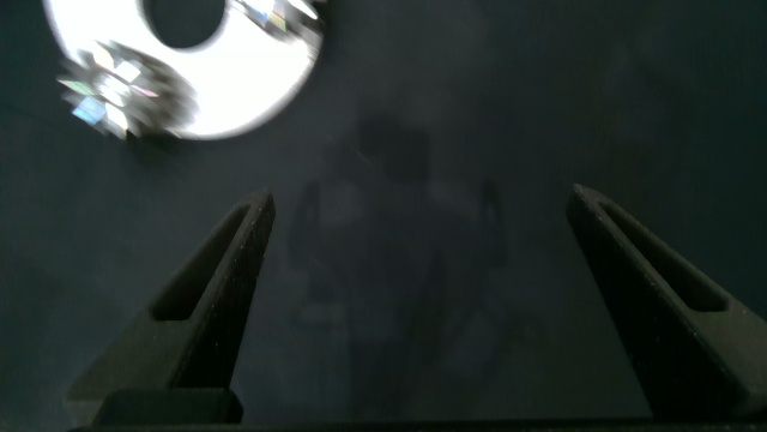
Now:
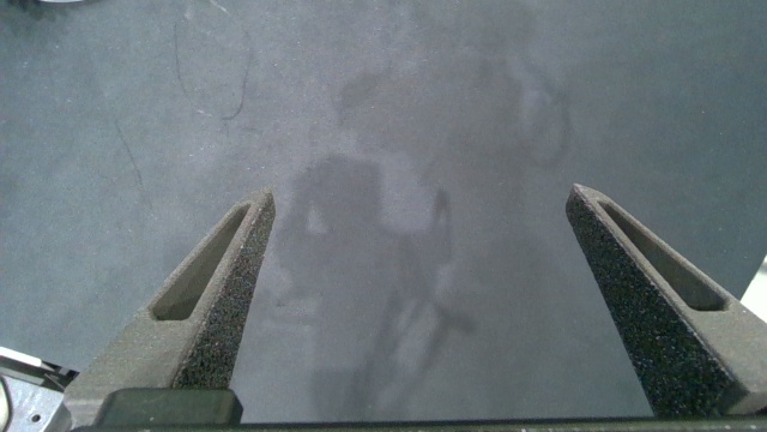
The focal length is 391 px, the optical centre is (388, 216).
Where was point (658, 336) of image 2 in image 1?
on the gripper
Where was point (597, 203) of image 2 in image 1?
on the gripper
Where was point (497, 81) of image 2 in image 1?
hidden
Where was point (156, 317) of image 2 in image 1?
on the gripper
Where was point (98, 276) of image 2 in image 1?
hidden
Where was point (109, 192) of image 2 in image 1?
hidden
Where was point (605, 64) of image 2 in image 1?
out of view
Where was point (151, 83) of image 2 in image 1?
hidden
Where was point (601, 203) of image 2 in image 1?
on the gripper
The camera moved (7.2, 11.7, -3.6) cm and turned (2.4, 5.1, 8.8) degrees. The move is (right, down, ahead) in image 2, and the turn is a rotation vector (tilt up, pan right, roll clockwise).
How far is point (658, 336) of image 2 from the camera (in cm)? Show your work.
In image 1: it moves with the camera, so can't triangulate
Depth ~ 8.3 cm
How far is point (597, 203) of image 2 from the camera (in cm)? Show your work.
In image 1: it moves with the camera, so can't triangulate
Depth ~ 11.0 cm
